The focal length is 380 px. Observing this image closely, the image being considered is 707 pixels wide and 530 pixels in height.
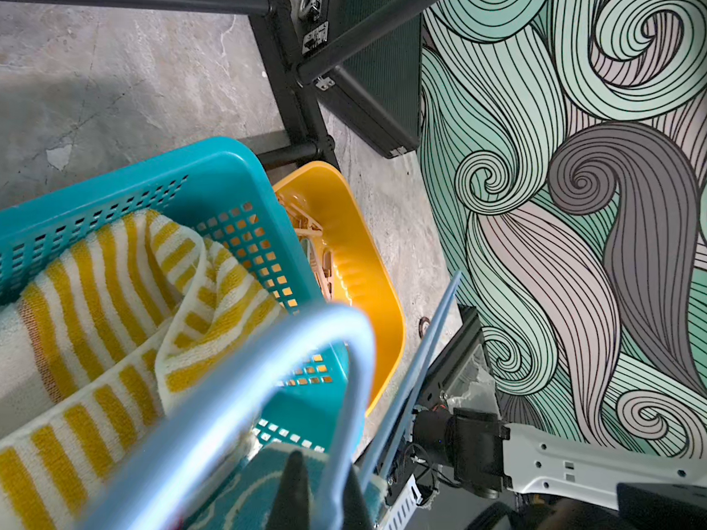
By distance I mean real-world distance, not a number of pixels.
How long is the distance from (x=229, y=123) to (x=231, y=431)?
0.40 meters

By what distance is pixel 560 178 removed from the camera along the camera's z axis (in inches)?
26.12

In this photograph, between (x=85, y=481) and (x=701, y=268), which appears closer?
(x=85, y=481)

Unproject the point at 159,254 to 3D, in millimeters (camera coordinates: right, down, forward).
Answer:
(-133, -7, 249)

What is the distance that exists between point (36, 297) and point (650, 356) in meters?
0.83

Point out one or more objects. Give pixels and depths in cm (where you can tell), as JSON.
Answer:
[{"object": "clothespins", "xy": [308, 228], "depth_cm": 45.4}, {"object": "teal basket", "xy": [133, 180], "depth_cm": 21.5}, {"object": "striped towel", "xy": [109, 312], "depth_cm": 23.5}, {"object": "orange tub", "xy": [369, 282], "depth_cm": 48.5}, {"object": "pale-blue hanger", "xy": [228, 400]}]

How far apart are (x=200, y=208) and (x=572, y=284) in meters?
0.65

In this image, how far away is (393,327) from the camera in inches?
19.07

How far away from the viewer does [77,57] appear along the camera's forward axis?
0.932ft

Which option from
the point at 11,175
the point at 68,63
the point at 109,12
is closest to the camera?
the point at 11,175

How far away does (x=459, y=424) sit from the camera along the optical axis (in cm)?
51.7

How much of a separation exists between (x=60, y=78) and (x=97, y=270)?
0.533 feet

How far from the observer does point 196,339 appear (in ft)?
0.69

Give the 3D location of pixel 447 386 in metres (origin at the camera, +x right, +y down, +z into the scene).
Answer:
(0.155, 0.190, 0.678)

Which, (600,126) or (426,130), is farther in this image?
(426,130)

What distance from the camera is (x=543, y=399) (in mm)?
818

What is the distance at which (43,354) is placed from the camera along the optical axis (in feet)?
0.66

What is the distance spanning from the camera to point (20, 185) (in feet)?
0.82
